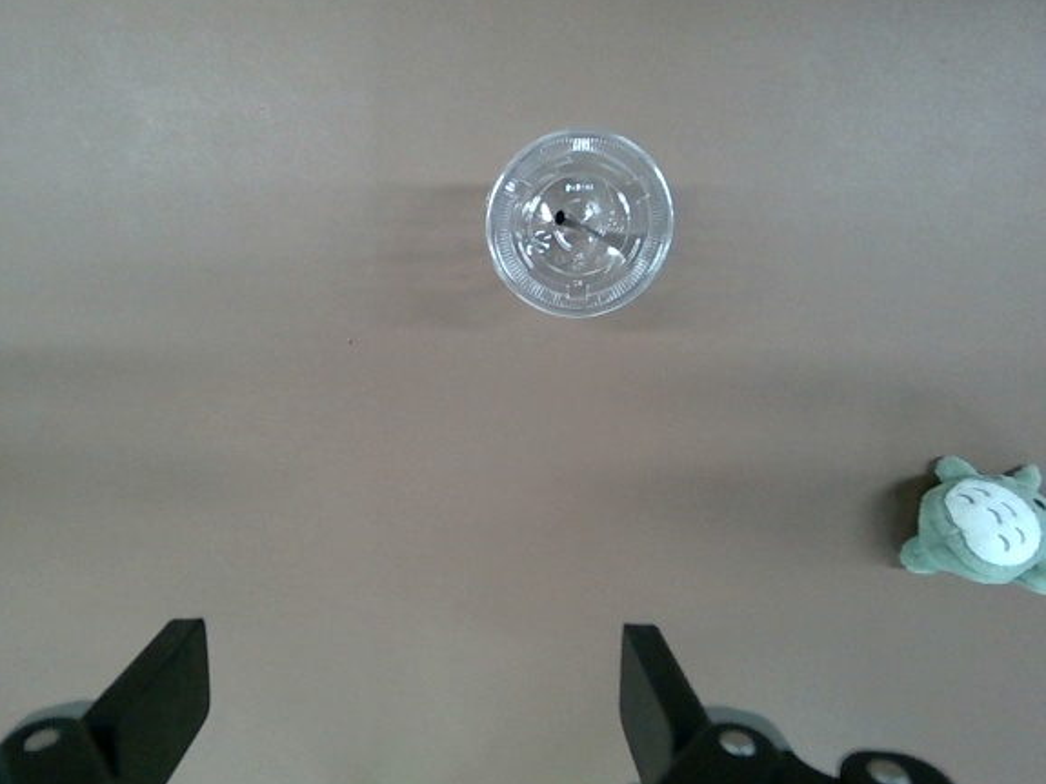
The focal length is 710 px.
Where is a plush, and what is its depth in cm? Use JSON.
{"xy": [979, 522], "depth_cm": 48.7}
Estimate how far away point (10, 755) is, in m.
0.103
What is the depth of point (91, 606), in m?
0.604
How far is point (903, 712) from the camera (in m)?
0.589
